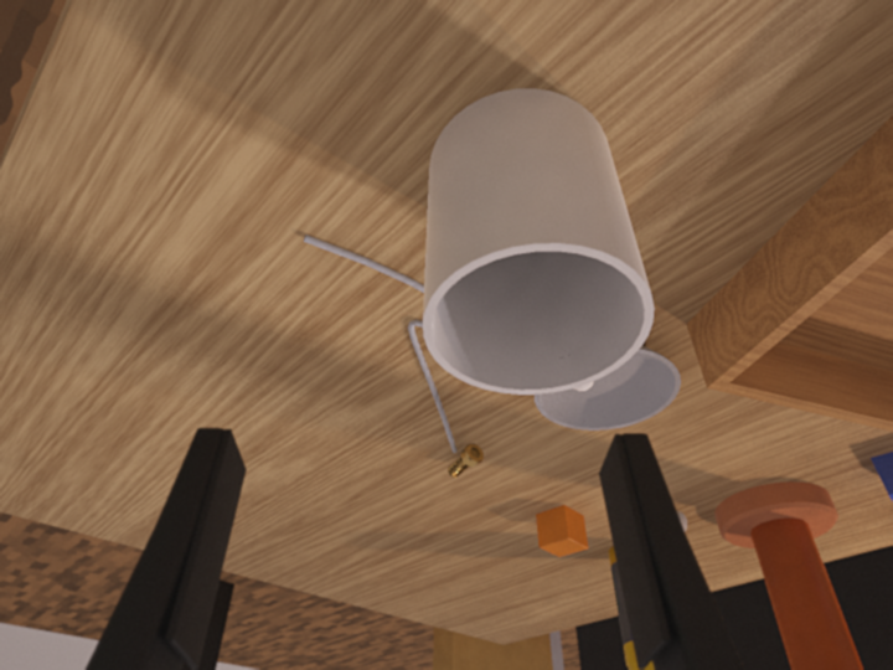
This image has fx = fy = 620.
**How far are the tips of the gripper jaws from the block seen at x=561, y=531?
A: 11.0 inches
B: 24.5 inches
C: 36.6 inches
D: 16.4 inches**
D: 16.4 inches

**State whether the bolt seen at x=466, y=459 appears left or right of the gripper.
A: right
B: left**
A: right

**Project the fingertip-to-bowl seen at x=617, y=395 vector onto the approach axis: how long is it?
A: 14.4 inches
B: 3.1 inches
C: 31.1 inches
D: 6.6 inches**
D: 6.6 inches

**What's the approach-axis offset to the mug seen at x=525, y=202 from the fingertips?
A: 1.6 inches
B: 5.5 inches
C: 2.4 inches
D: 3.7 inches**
D: 3.7 inches

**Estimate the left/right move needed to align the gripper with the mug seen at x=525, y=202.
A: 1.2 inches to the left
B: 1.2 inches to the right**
B: 1.2 inches to the right

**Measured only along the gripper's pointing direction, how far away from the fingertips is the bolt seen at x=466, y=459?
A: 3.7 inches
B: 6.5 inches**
B: 6.5 inches

